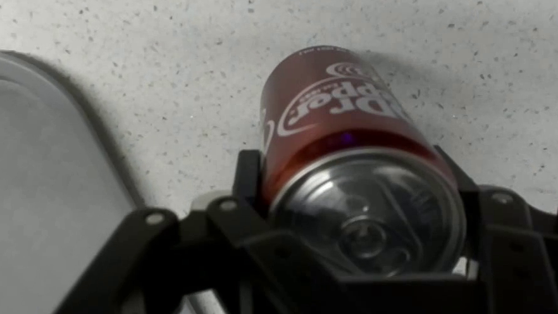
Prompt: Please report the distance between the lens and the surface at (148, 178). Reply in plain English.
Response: The depth is 0.278 m.

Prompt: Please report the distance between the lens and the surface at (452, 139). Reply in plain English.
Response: The depth is 0.266 m.

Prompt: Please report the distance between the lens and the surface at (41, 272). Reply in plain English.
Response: The depth is 0.310 m.

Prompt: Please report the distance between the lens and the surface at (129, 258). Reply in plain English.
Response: The depth is 0.101 m.

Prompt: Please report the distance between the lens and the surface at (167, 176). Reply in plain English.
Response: The depth is 0.278 m.

